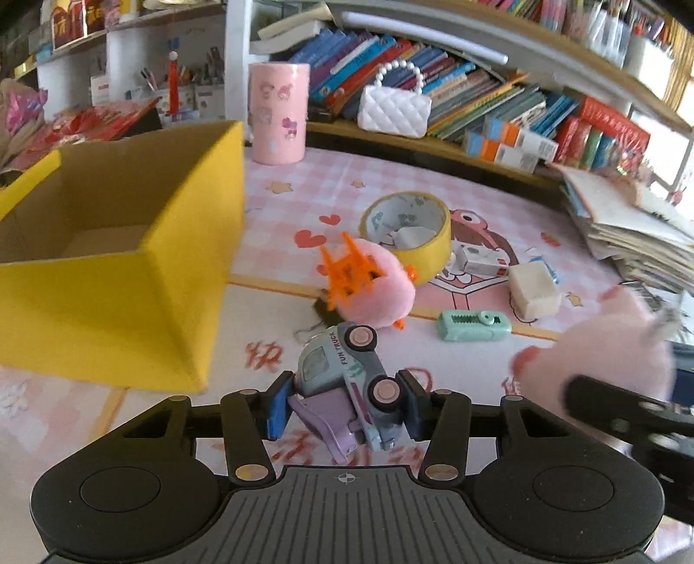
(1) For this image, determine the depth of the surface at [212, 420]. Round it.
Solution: Somewhere near 3 in.
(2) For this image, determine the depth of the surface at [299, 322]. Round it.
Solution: Somewhere near 10 in.
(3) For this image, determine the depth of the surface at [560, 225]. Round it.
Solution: Somewhere near 18 in.
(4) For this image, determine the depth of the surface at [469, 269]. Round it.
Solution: Somewhere near 13 in.
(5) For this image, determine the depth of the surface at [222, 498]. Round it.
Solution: Somewhere near 2 in.
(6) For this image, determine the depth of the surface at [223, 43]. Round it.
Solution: Somewhere near 24 in.
